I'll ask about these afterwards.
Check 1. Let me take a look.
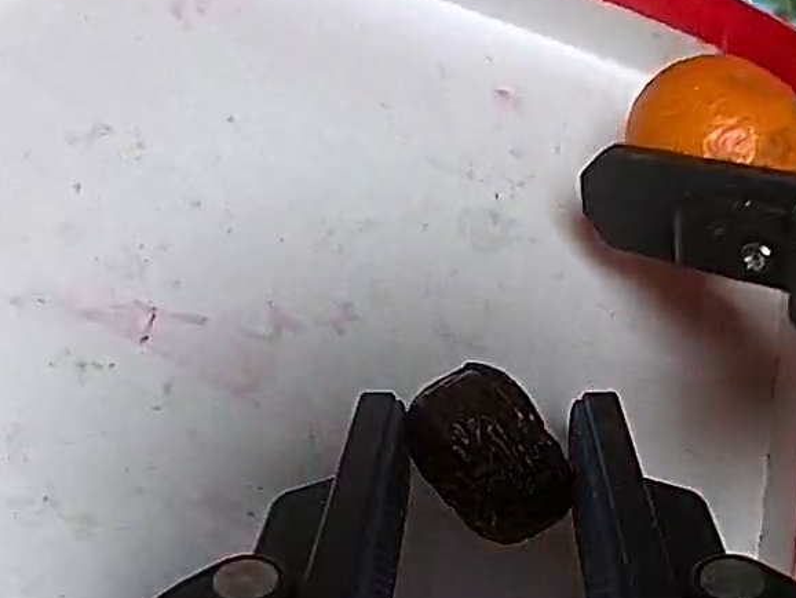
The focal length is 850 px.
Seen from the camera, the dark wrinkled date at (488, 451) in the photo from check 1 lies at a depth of 0.111m.
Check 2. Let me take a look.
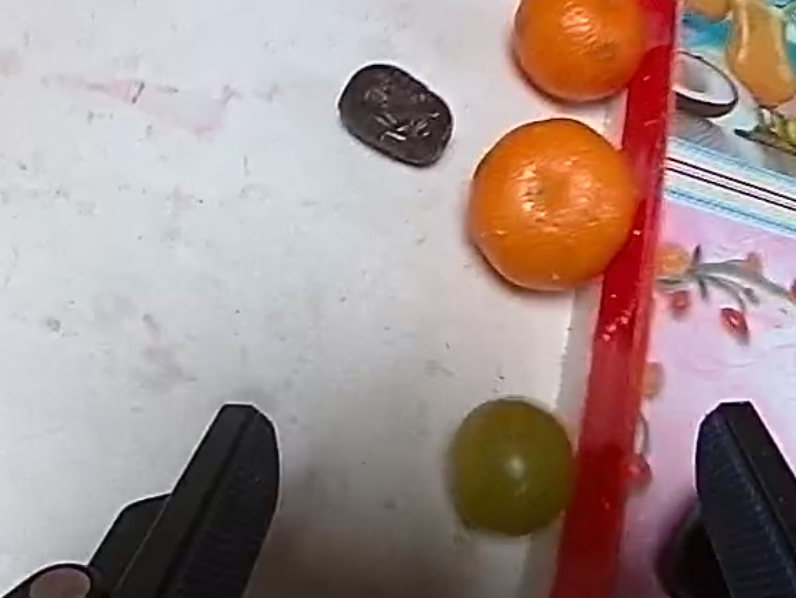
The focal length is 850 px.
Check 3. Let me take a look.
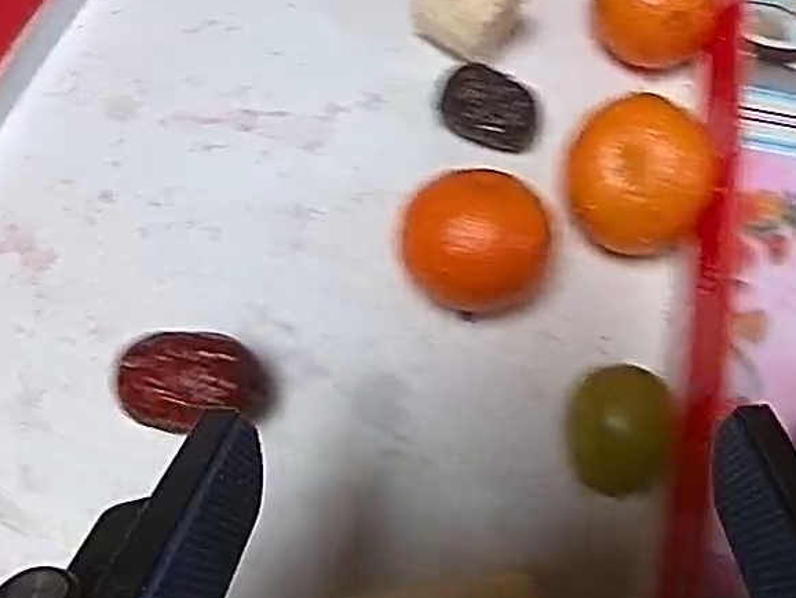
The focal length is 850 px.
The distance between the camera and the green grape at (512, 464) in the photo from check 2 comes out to 0.145m.
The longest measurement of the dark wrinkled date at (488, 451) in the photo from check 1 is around 0.027m.
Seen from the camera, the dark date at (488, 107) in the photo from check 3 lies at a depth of 0.210m.
